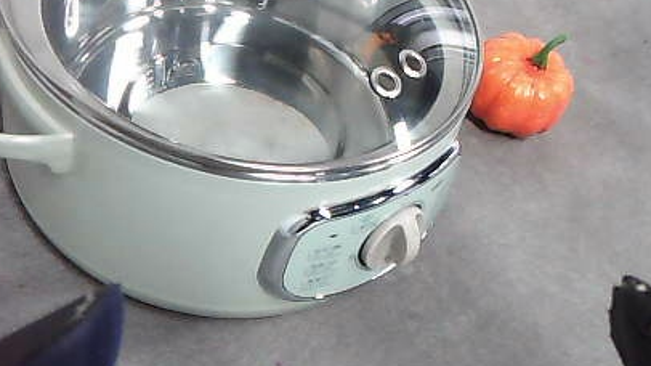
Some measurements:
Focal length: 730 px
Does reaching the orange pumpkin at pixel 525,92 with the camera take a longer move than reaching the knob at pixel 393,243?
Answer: Yes.
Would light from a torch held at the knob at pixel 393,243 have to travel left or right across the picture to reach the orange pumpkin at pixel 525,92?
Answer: Right.
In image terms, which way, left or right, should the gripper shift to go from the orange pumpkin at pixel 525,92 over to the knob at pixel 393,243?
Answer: Left.
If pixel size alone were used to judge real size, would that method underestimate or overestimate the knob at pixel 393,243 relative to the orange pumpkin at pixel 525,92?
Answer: Overestimate.
